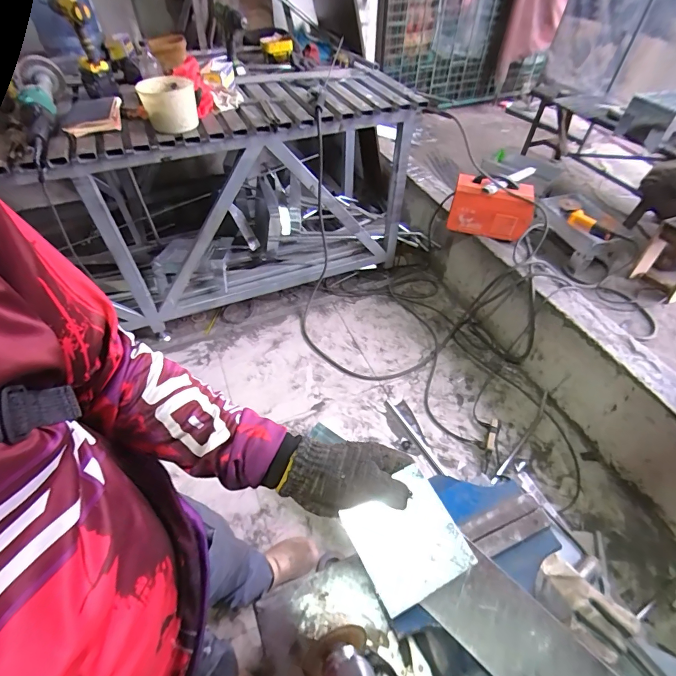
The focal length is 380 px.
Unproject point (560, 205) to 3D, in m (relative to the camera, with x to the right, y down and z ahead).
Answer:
(1.023, -0.608, 1.769)

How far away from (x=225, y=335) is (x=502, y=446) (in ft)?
4.079

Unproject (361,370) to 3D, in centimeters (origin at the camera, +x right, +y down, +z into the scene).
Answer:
(10.2, 13.8, 166.1)

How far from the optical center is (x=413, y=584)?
0.377 meters

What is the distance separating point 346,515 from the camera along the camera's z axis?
0.419 metres

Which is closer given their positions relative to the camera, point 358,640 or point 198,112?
point 358,640

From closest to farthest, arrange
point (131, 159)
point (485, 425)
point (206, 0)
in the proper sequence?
point (131, 159)
point (485, 425)
point (206, 0)

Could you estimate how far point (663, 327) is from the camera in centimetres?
145.1

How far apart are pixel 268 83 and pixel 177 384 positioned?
5.000ft

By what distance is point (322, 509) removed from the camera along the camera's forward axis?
40.6 cm

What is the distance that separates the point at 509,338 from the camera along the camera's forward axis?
1.632m

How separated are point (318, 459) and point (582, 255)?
1.680 metres

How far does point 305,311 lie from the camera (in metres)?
1.871

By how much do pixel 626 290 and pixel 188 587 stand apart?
6.204ft

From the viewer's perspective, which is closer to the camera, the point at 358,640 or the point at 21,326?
the point at 21,326

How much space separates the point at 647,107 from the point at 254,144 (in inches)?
62.82

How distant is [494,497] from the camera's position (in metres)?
0.561

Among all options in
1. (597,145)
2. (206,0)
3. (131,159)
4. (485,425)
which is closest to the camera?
(131,159)

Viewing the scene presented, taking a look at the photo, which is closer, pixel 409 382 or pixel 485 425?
pixel 485 425

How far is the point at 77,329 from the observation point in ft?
1.028

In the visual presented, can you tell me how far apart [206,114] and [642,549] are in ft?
6.369

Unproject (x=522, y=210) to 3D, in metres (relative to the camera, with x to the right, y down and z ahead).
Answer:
(0.726, -0.500, 1.511)

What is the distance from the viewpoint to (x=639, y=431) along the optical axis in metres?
1.206
